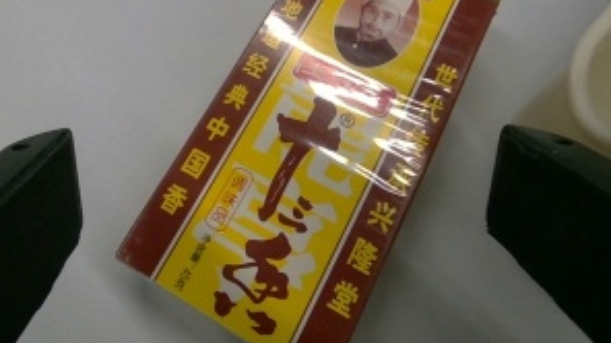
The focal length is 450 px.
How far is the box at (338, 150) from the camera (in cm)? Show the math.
Physical size: about 5.7 cm
Endpoints: (217, 94), (415, 187)
Apparent size = sqrt((415 - 217)^2 + (187 - 94)^2) = 219 px
Depth = focal length * physical size / apparent size = 450 * 5.7 / 219 = 11.7 cm
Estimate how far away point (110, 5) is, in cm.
16.6
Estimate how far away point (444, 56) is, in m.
0.126
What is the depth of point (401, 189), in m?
0.113
